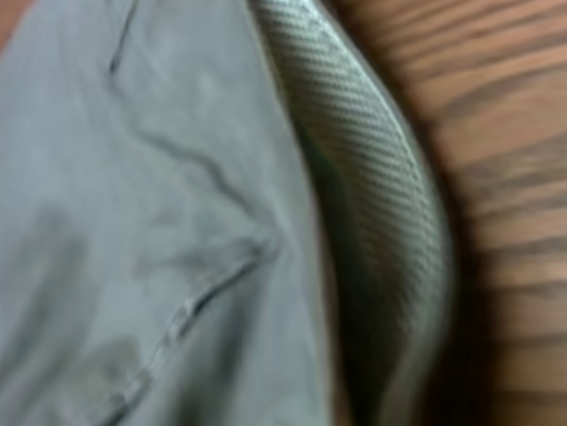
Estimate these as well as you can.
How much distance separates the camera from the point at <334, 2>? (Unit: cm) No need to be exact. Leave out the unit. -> 14
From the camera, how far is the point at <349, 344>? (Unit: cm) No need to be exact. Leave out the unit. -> 12
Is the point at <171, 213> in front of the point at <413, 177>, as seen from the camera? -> no
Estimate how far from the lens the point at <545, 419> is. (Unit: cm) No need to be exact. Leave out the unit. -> 10
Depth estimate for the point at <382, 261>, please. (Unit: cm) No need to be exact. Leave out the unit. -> 12
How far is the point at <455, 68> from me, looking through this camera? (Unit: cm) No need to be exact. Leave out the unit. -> 12
